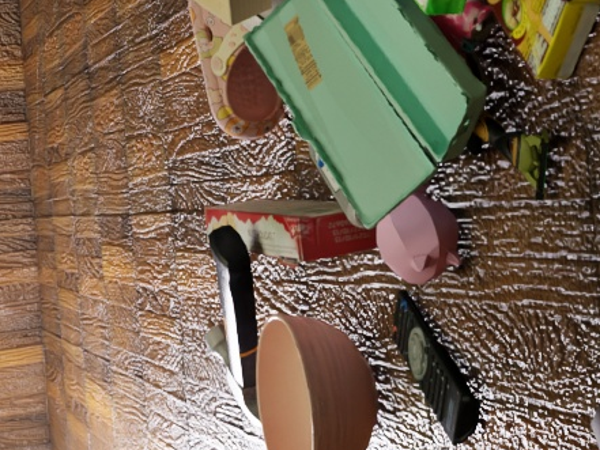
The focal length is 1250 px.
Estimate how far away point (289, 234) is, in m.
1.111
